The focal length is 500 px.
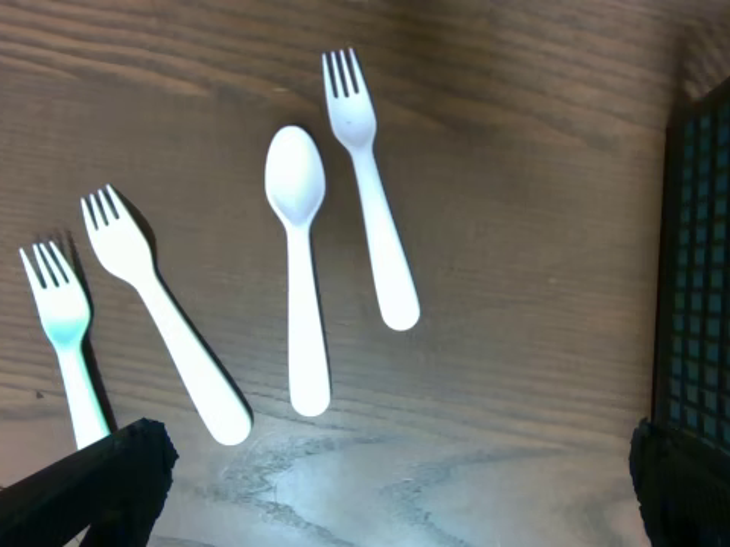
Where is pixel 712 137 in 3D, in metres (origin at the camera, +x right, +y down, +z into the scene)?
(0.182, -0.072, 0.246)

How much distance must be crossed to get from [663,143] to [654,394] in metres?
0.153

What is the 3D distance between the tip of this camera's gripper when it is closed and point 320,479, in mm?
206

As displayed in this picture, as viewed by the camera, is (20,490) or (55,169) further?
(55,169)

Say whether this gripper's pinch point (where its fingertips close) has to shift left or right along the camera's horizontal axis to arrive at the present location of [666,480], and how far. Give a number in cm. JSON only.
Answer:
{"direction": "right", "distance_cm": 4.5}

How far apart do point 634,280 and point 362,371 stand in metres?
0.172

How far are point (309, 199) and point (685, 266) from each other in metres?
0.212

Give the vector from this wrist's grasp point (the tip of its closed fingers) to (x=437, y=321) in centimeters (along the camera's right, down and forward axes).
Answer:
(3.7, -0.6, 19.0)

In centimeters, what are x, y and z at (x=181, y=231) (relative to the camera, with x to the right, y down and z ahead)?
(-10.2, -2.4, 28.4)

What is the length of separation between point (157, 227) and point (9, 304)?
0.090 meters

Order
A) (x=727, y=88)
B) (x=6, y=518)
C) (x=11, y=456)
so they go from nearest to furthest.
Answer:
(x=6, y=518) → (x=727, y=88) → (x=11, y=456)

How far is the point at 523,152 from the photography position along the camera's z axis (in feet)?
0.947

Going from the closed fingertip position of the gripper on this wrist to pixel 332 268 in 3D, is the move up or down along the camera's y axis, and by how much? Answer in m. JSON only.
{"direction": "up", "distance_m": 0.037}

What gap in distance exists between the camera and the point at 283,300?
284 millimetres

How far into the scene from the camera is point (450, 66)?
0.289m

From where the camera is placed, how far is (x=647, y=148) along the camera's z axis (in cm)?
29.0

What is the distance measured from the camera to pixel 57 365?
281mm

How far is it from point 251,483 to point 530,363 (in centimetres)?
17.3

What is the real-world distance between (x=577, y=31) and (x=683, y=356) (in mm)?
201

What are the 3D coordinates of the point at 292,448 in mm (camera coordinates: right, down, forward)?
(-40, 99, 282)

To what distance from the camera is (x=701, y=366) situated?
0.236 metres

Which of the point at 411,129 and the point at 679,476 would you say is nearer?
the point at 679,476

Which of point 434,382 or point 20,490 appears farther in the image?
point 434,382

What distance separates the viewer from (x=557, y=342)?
0.286 m

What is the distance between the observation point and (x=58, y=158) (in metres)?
0.284

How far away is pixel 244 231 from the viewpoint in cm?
28.5

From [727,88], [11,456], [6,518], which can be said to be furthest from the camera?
[11,456]
